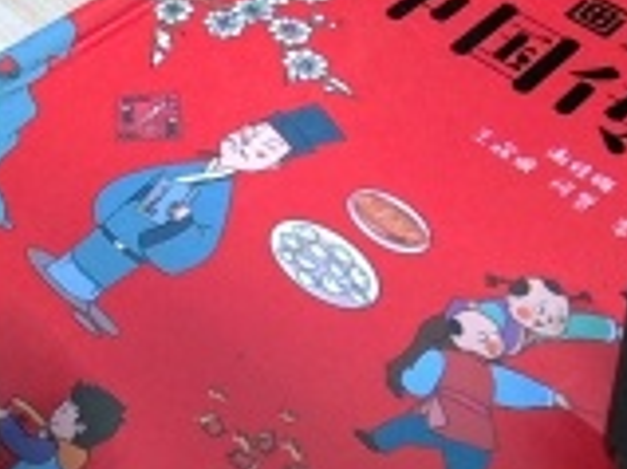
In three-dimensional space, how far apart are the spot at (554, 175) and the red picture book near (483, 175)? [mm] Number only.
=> 11
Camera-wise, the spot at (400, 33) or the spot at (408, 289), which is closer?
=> spot at (408, 289)
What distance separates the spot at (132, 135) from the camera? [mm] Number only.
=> 130
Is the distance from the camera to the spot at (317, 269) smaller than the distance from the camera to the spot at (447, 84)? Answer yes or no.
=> Yes
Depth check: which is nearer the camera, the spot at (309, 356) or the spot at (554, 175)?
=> spot at (309, 356)
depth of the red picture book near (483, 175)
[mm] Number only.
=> 131
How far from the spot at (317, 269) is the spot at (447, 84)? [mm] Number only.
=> 43
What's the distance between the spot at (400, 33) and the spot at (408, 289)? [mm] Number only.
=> 51
